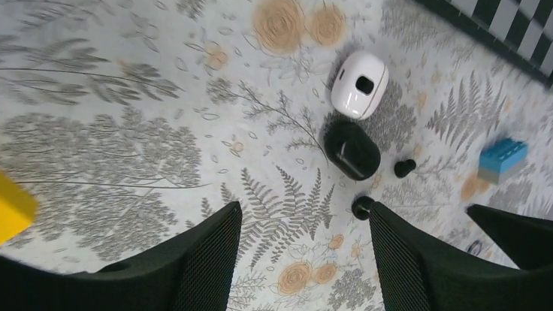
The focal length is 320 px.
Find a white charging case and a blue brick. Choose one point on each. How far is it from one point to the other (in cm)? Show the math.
White charging case: pixel (362, 74), depth ≈ 25.4 cm
Blue brick: pixel (506, 153), depth ≈ 43.3 cm
Difference in the image plane ≈ 23.0 cm
Depth difference = 43.3 - 25.4 = 17.9 cm
Total distance = √(difference in the image plane² + depth difference²) = √(23.0² + 17.9²) = 29.1 cm
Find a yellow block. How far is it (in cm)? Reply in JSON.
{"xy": [14, 205], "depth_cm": 16.3}
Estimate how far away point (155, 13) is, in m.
0.185
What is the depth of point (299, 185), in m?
0.289
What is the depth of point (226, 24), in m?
0.208
